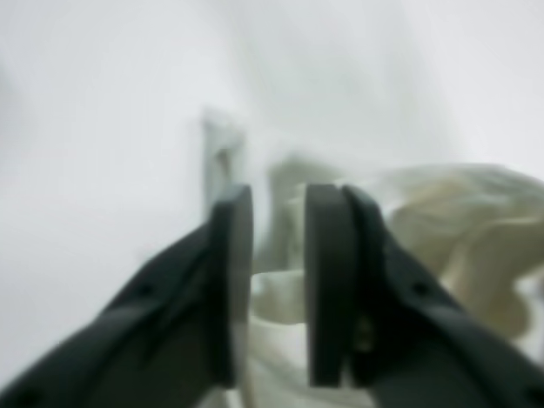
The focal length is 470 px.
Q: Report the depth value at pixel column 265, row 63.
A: around 241 mm
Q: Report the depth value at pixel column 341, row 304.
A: around 91 mm
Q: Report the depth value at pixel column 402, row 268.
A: around 88 mm
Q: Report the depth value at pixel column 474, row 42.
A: around 338 mm
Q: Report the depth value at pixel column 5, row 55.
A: around 184 mm
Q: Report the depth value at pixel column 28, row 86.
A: around 185 mm
